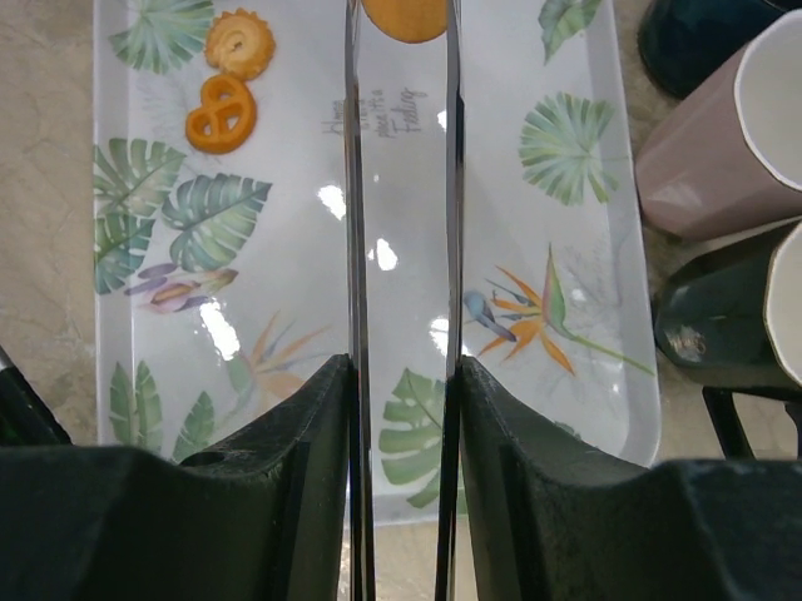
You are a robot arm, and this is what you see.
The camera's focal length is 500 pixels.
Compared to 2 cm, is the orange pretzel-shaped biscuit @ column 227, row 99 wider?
yep
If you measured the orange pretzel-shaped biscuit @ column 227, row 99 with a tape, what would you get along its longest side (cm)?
5 cm
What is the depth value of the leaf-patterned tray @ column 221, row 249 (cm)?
28 cm
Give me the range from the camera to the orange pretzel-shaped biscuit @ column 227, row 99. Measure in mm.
285 mm
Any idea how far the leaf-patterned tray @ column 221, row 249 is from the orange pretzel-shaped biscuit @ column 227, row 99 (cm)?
9 cm
